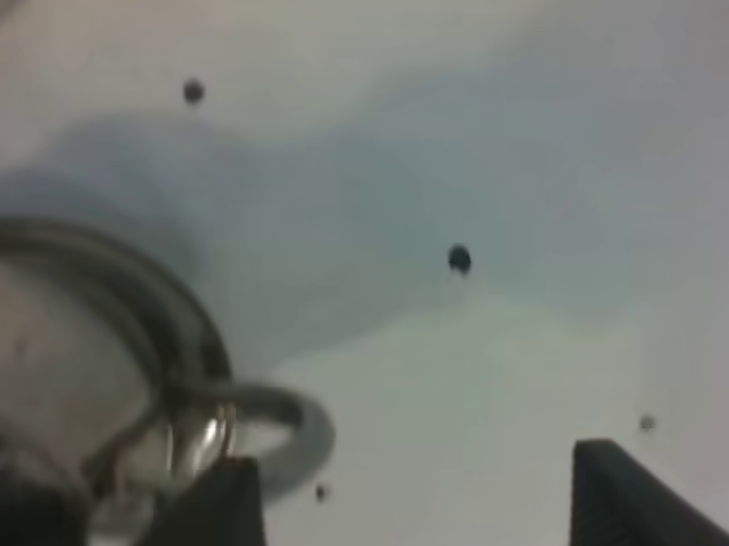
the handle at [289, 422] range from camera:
202 mm
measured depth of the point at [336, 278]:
196 mm
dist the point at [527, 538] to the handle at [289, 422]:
73 mm
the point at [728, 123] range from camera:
199 mm
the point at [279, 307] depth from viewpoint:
196 mm
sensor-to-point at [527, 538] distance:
214 mm
